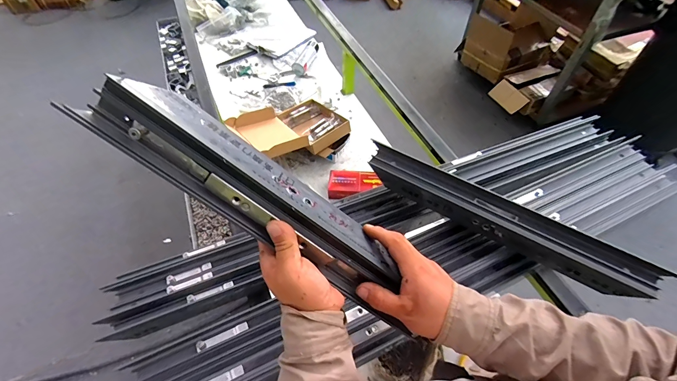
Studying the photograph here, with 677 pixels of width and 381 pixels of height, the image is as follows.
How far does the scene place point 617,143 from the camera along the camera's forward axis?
827mm

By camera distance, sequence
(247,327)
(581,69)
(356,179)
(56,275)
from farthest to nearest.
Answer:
(581,69) > (56,275) > (356,179) > (247,327)

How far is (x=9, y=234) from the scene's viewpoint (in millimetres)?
1782

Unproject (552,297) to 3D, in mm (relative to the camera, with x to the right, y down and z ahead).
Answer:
(430, 214, 668)

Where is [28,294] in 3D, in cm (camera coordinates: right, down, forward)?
(-147.4, 49.5, 158.1)

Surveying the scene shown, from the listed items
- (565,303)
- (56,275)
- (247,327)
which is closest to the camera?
(247,327)

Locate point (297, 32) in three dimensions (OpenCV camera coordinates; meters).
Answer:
(-0.212, -0.814, 1.720)

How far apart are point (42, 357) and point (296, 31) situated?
6.058 ft

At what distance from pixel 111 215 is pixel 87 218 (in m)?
0.15

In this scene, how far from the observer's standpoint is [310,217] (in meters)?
0.37

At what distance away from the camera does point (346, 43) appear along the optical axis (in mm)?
1246

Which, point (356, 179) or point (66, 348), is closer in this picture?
point (356, 179)

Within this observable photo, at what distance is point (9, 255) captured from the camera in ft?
5.67

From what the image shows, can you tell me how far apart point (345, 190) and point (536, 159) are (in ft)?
1.78

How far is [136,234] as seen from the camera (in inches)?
65.90

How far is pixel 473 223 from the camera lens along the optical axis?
648mm

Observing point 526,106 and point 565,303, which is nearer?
point 565,303

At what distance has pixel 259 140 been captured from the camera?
3.711 ft

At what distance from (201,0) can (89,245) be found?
1393mm

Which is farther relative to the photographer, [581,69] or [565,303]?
[581,69]

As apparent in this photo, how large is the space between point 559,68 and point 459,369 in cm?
238.3

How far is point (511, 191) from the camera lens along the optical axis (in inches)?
32.33

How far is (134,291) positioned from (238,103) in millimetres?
931
